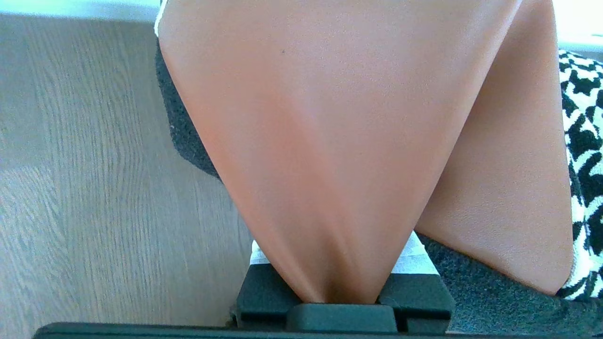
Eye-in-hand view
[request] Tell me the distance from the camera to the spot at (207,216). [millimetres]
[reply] 564 mm
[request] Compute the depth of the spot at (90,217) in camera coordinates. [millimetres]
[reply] 489 mm
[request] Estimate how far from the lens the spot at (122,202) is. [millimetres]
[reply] 509 mm
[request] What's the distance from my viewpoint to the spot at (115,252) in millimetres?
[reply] 512 mm
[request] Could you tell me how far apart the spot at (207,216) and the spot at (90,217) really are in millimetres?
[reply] 182 mm
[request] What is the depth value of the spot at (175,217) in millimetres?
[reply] 551 mm
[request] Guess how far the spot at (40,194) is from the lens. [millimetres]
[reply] 455 mm
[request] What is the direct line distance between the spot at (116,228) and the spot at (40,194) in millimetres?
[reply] 115 mm
